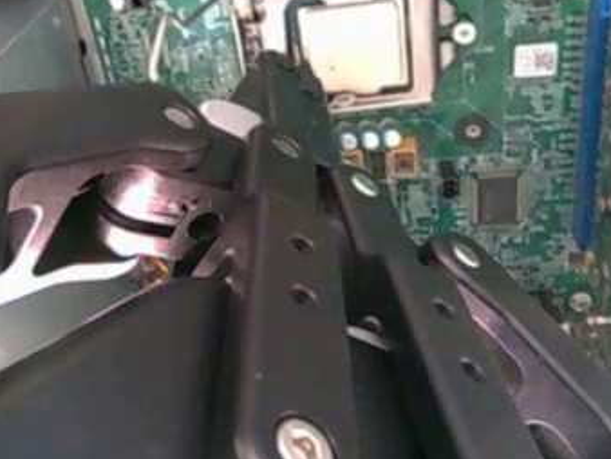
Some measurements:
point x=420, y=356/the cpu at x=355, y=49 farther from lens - the cpu at x=355, y=49
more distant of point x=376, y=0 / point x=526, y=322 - point x=376, y=0
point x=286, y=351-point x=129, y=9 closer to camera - point x=286, y=351
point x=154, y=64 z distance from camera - 237 millimeters
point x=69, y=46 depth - 238 millimeters
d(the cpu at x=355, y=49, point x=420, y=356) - 156 millimeters
